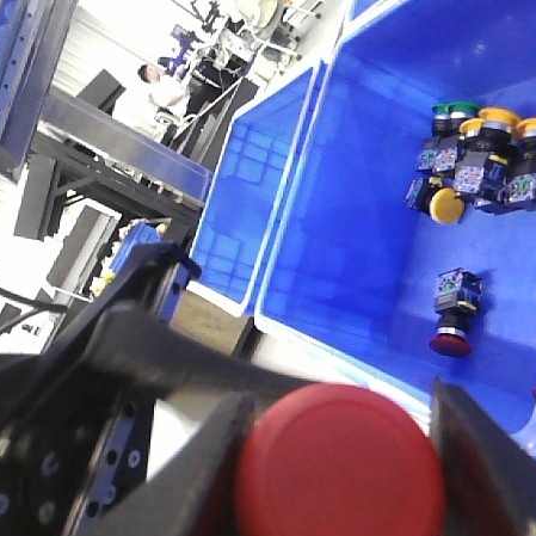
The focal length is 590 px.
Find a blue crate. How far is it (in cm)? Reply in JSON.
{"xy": [262, 148], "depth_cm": 107.4}
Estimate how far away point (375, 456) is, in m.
0.099
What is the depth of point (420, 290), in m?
0.642
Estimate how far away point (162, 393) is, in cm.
16.9
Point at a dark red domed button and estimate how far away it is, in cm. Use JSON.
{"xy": [339, 488], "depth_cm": 9.4}
